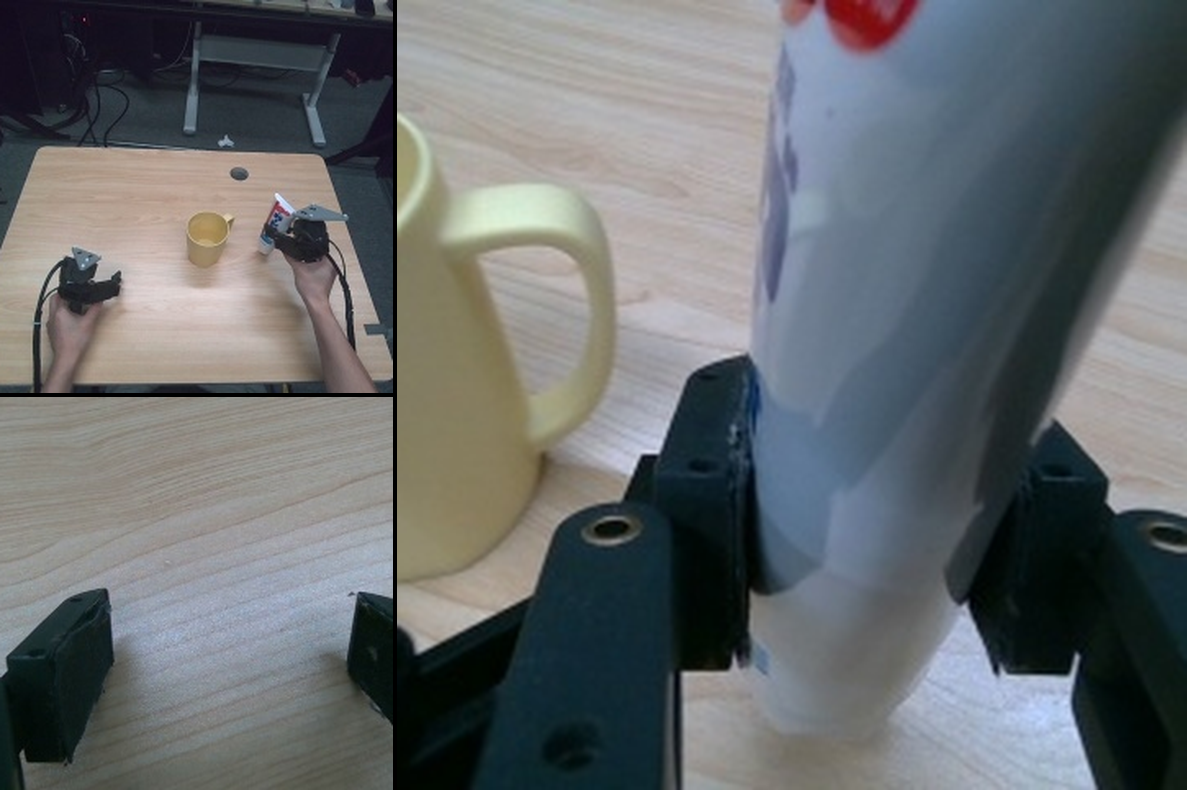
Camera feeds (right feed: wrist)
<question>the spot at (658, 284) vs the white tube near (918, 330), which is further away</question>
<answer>the spot at (658, 284)</answer>
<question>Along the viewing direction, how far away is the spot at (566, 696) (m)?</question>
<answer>0.051 m</answer>
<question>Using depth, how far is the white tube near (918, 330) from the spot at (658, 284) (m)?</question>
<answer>0.222 m</answer>
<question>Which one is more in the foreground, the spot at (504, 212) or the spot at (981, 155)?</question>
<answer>the spot at (981, 155)</answer>
